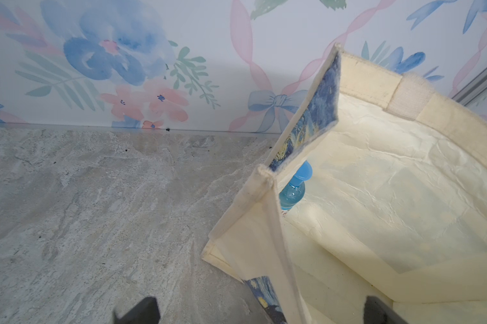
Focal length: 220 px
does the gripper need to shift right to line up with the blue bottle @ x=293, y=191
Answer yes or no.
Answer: yes
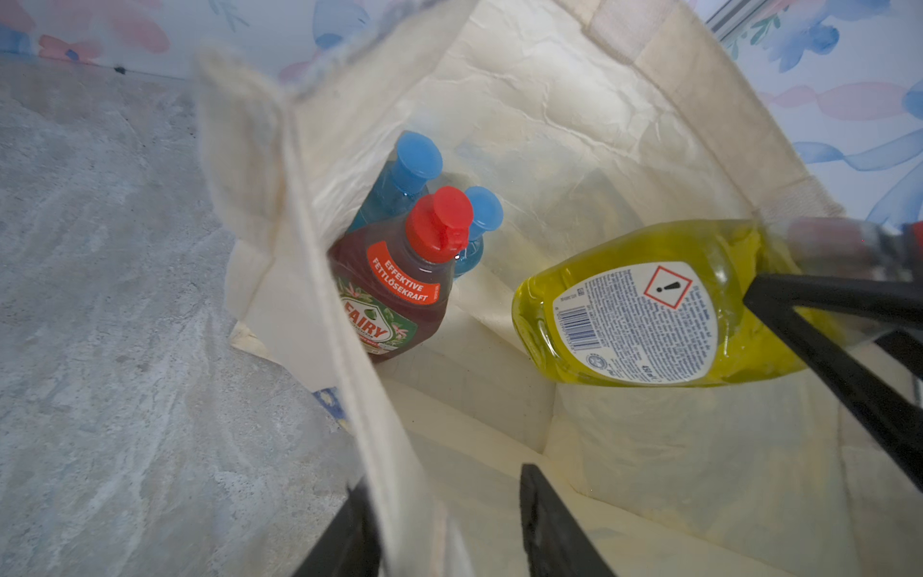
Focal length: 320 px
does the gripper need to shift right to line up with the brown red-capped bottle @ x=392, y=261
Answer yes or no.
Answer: no
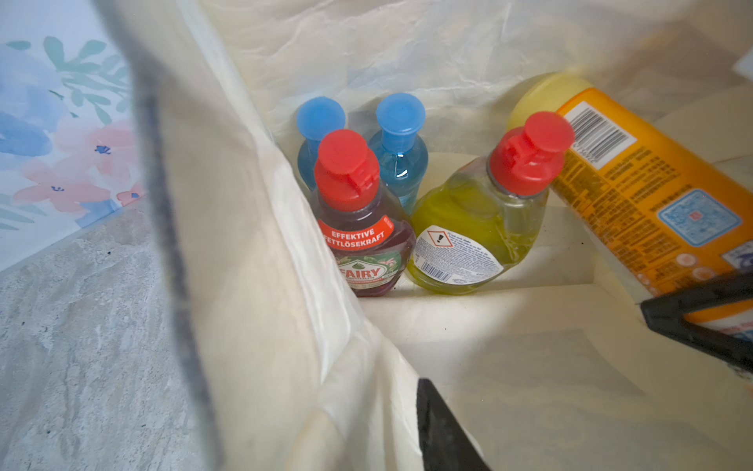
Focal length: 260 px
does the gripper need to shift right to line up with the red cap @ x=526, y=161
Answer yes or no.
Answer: yes
